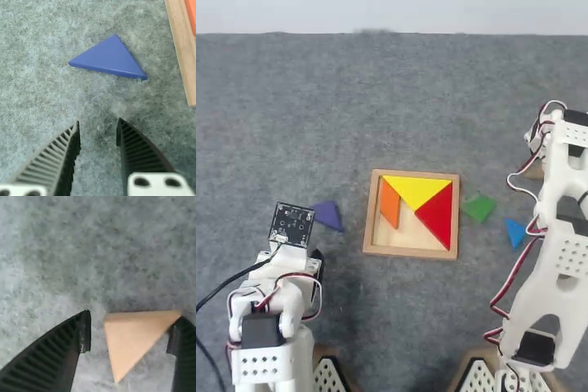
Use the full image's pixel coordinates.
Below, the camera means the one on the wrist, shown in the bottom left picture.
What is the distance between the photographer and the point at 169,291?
0.109 m

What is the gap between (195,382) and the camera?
3.36 inches

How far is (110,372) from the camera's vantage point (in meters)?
0.132

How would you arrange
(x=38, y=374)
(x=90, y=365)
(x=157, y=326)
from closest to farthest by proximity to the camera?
(x=38, y=374) → (x=157, y=326) → (x=90, y=365)

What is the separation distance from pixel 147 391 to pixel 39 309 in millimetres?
66

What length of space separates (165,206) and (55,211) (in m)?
0.046

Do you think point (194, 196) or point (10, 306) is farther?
point (10, 306)

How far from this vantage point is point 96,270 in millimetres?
114

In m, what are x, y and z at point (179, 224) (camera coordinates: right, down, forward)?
(0.031, -0.027, 0.099)

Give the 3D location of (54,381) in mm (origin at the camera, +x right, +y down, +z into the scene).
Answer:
(-14, 28, 87)

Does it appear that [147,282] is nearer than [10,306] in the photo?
Yes

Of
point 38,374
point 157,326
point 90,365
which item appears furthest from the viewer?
point 90,365

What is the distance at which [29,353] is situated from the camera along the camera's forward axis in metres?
0.096

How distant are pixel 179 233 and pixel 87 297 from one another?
0.159ft

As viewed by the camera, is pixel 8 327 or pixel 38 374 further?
pixel 8 327

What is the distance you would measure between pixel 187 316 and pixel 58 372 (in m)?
0.058

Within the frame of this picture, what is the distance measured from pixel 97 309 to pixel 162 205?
5.3cm

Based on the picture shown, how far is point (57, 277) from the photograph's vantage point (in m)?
0.121

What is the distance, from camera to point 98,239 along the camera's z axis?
4.30 inches

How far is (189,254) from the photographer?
0.102 metres

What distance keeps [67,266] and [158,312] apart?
0.148 feet

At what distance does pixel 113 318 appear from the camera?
0.374 feet

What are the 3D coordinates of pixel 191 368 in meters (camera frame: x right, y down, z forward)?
(0.032, 0.025, 0.091)
